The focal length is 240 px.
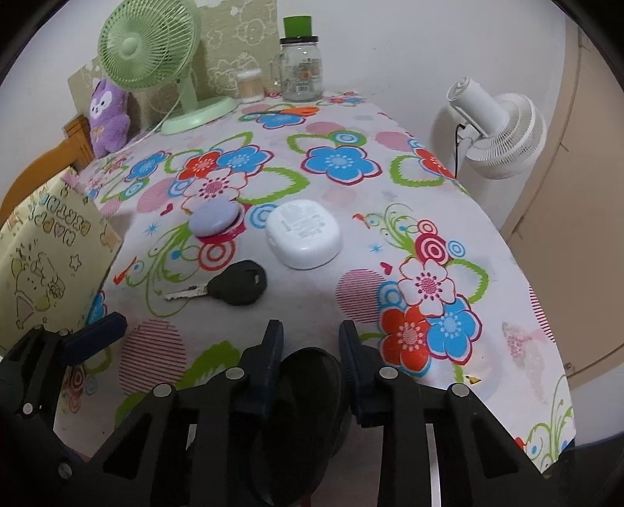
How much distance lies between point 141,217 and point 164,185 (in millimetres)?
54

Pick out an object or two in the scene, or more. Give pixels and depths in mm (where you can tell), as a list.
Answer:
- black key (233, 288): 142 mm
- white fan (499, 128)
- black round disc (308, 389): 96 mm
- purple plush toy (107, 117)
- green desk fan (156, 50)
- green lid (298, 27)

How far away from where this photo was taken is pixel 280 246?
145 mm

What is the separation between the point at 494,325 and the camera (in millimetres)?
119

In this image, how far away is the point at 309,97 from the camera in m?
0.375

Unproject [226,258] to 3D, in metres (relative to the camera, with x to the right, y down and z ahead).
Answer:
(-0.060, -0.006, 0.163)

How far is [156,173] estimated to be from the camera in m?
0.260

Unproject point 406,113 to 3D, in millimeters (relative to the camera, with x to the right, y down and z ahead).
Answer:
(276, -439, 544)

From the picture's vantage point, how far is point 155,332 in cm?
12.9

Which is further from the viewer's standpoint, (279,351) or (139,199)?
(139,199)

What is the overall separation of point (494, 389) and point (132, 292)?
257mm

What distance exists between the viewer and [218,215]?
176 millimetres

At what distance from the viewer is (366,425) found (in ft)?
0.221

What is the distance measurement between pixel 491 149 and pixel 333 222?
56.3cm

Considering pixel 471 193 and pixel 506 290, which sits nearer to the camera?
pixel 506 290

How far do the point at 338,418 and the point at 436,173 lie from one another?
24.6 centimetres

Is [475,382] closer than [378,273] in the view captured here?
Yes

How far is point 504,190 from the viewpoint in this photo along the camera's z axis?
2.581ft
